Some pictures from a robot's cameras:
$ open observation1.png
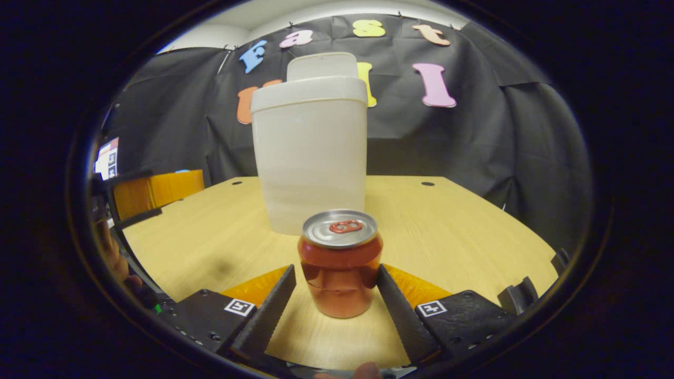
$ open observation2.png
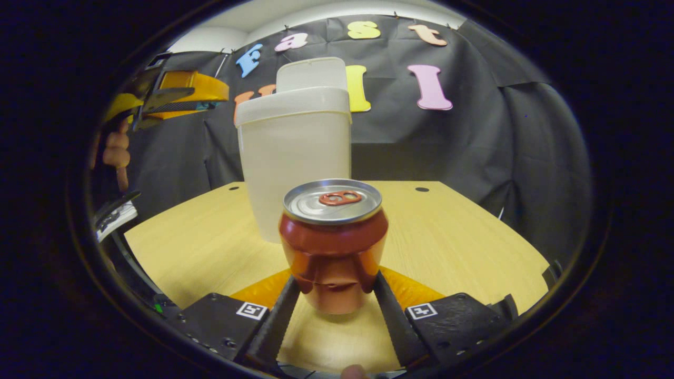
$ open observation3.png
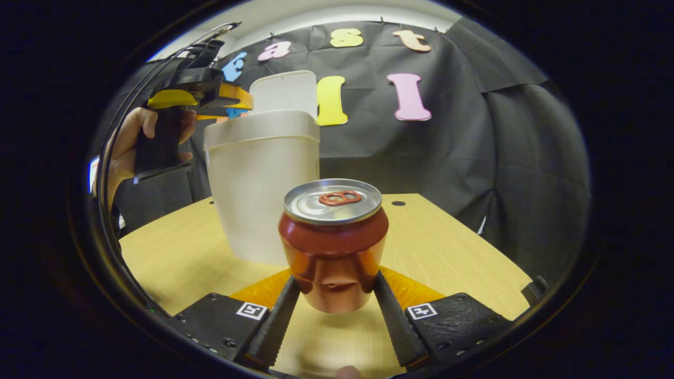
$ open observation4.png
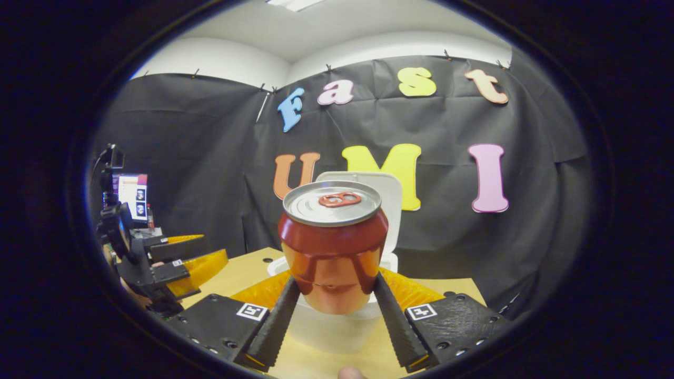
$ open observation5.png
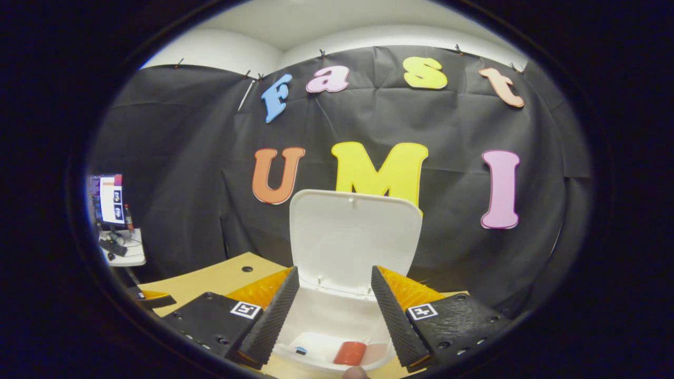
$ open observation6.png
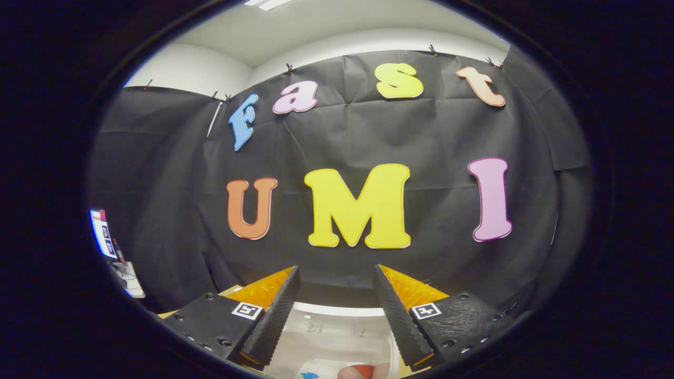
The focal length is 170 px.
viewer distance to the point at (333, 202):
22 inches
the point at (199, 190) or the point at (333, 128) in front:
the point at (333, 128)
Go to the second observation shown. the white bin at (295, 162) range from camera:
10 inches
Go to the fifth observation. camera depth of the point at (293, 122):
28 inches
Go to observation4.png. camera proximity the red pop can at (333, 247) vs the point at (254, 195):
the red pop can at (333, 247)
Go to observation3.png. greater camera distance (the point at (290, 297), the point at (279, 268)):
the point at (279, 268)
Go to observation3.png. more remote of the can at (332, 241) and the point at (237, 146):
the point at (237, 146)
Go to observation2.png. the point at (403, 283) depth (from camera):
4 inches
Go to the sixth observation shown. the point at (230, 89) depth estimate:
36 inches
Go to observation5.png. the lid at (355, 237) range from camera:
9 inches
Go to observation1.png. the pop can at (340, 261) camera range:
4 inches
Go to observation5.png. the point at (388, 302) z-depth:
3 inches
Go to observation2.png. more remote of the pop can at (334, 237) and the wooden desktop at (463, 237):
the wooden desktop
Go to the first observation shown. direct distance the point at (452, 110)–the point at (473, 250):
27 inches
